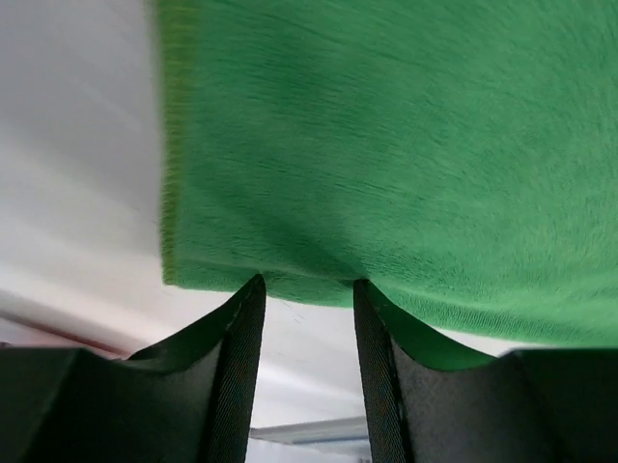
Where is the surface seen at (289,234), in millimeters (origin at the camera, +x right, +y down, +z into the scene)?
(-8, 1, 133)

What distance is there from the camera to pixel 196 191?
117 mm

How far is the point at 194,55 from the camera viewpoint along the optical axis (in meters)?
0.083

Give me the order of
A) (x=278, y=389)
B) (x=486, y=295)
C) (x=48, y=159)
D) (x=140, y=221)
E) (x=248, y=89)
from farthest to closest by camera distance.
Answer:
(x=278, y=389) > (x=486, y=295) > (x=140, y=221) > (x=48, y=159) > (x=248, y=89)

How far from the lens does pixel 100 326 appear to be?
0.220 metres

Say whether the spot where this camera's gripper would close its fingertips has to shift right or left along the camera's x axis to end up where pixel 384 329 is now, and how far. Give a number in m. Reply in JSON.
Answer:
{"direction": "right", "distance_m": 0.019}

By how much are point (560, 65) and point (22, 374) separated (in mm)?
105

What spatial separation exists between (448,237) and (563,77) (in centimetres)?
5.9

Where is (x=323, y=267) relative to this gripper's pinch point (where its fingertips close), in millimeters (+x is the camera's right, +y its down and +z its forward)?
(7, -3, 0)

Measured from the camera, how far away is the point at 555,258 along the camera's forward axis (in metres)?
0.133

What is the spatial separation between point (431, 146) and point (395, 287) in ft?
0.241

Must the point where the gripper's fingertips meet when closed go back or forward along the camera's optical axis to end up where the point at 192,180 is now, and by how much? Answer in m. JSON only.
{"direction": "back", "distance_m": 0.036}

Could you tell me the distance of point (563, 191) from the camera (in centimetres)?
10.9

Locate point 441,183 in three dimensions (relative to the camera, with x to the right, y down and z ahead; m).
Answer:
(0.038, -0.014, 0.110)

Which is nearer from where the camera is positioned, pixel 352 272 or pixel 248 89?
pixel 248 89

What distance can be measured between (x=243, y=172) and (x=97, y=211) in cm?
6.1

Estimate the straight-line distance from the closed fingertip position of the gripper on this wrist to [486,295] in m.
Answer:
0.076

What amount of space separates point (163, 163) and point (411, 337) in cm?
8.3

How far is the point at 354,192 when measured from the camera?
0.115 m

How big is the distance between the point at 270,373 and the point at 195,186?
0.705 feet

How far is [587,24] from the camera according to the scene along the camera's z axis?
0.239 feet

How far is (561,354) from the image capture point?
0.034 metres

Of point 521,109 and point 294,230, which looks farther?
point 294,230

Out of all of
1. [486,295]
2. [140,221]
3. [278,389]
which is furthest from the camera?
[278,389]

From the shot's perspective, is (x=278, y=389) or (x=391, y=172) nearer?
(x=391, y=172)

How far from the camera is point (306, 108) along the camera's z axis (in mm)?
92

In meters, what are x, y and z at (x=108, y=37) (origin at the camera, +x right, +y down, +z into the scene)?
(-0.044, -0.042, 0.081)
